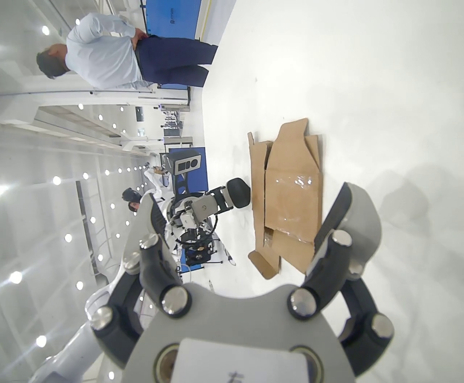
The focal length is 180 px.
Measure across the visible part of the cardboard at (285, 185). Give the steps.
Actual size ≈ 17.5 cm
Edge pixels: (285, 123), (285, 259)
Apparent size = 259 - 123 = 136 px
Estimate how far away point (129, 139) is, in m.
5.912
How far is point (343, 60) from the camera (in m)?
0.140
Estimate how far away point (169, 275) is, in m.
0.069
